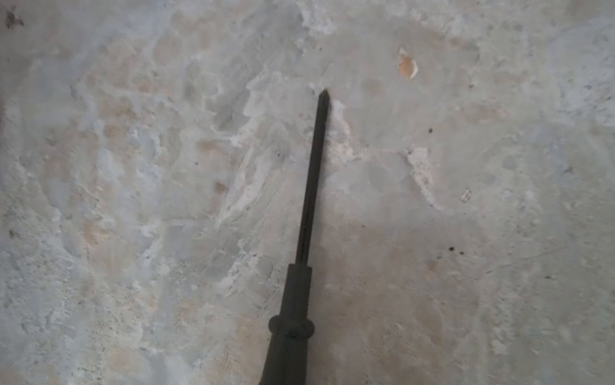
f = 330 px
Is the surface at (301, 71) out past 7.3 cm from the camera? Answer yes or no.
yes
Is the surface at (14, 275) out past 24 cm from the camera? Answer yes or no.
no
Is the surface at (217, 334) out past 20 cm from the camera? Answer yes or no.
no
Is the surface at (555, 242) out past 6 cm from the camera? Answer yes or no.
yes
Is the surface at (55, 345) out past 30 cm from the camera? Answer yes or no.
no
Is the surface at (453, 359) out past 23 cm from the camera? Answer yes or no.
no
